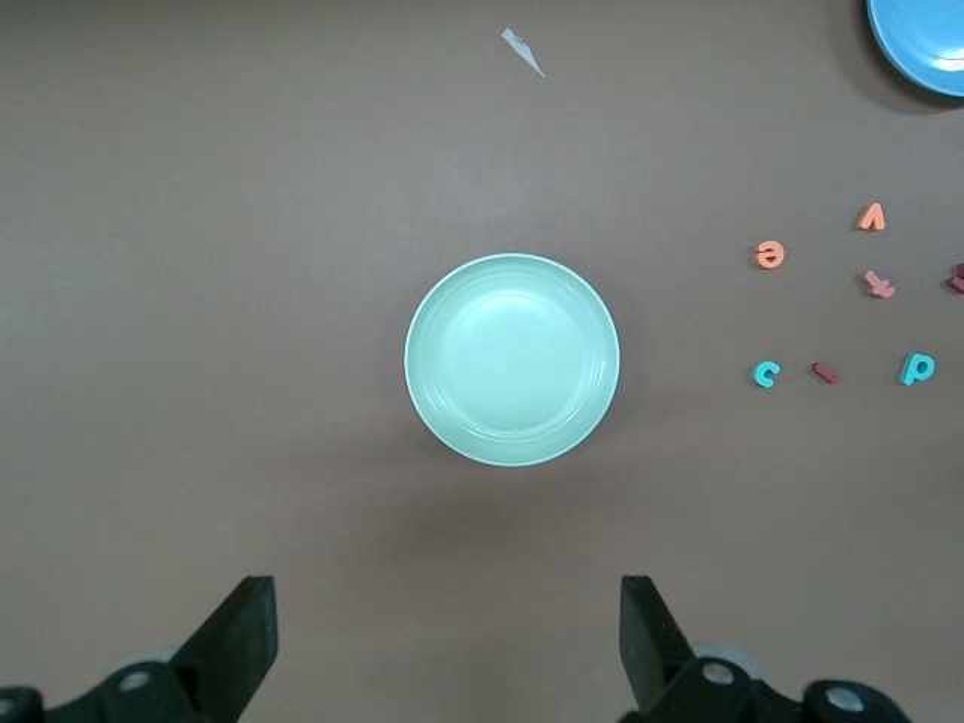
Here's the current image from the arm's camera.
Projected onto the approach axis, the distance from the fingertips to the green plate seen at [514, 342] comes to 39.7 cm.
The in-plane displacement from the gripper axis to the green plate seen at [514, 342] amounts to 3.6 cm right and 5.2 cm up.
